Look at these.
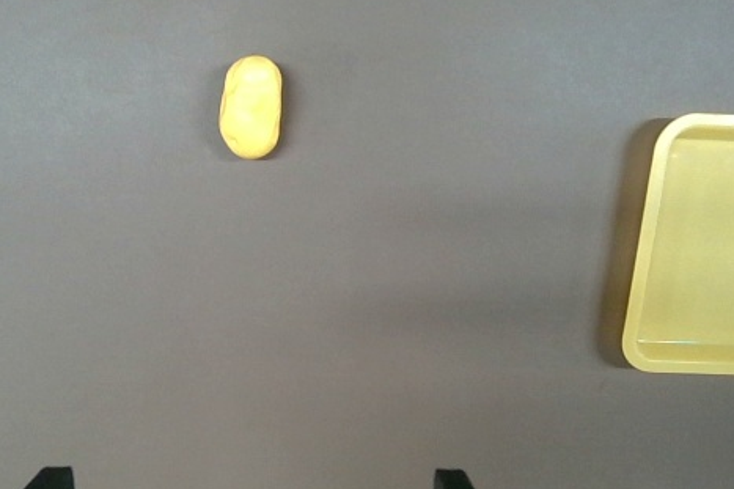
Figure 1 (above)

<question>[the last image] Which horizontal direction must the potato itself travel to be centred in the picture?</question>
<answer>Right</answer>
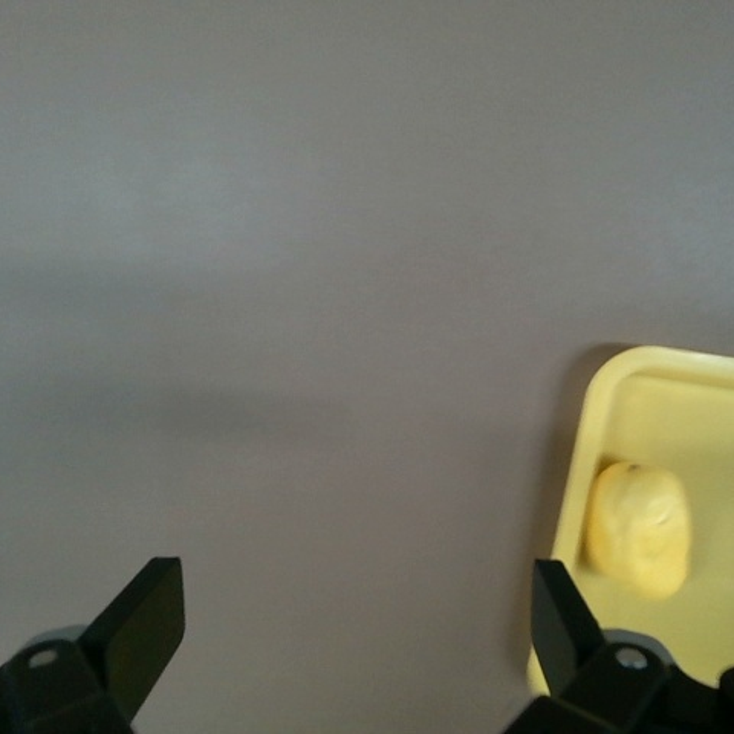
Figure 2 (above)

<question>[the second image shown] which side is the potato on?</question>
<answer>Right</answer>
